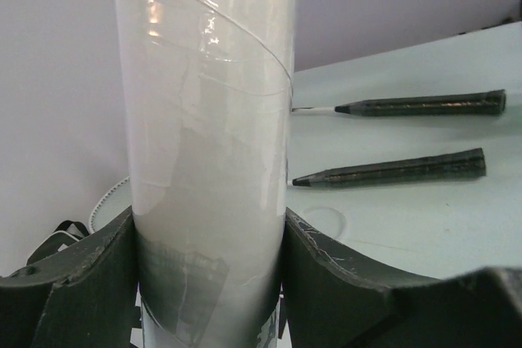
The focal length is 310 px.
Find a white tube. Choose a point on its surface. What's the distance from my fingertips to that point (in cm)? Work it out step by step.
Where the fingertips would meet: pixel (213, 212), depth: about 14.9 cm
White tube: pixel (206, 56), depth: about 7.9 cm
Forward = object depth - fingertip depth = 7.9 - 14.9 = -7.0 cm
Right of the fingertips: about -0.1 cm
Down from the fingertips: about -4.8 cm
Total distance = sqrt(forward^2 + right^2 + down^2) = sqrt((-7.0)^2 + (-0.1)^2 + (-4.8)^2) = 8.5 cm
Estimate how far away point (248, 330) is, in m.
0.115
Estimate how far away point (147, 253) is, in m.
0.109
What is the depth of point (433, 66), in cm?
48.9
